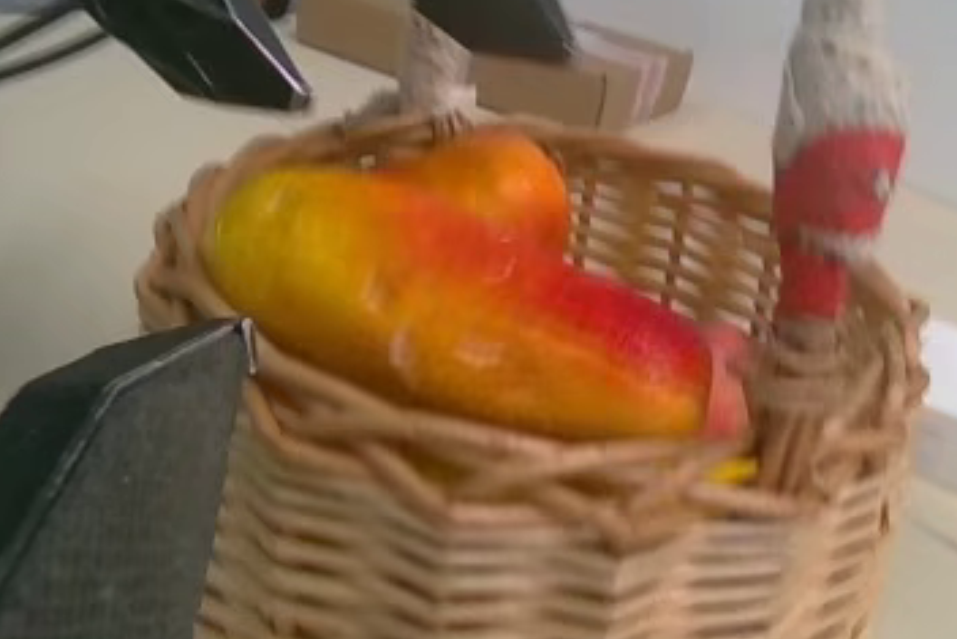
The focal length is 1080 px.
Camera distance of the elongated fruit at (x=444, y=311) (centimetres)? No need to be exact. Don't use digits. twenty-one centimetres
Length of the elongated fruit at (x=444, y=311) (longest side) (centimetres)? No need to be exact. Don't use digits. eleven centimetres
